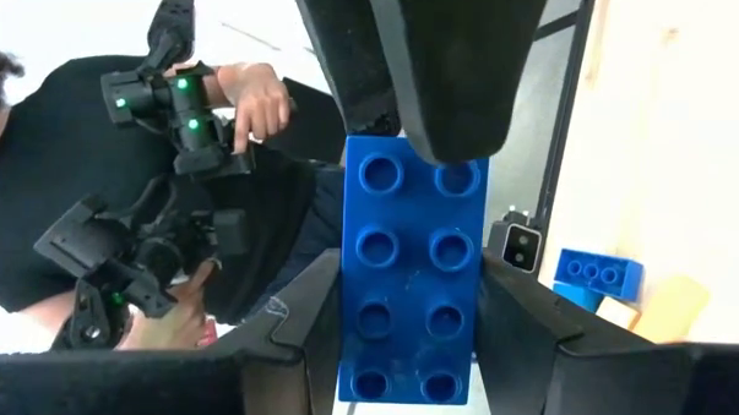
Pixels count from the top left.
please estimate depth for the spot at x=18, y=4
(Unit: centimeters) 178.5
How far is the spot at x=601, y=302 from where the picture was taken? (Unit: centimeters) 32.9
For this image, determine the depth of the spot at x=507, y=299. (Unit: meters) 0.076
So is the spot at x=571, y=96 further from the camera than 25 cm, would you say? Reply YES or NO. YES
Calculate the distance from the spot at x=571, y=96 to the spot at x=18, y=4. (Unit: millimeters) 2386
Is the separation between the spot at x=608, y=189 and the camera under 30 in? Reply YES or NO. YES
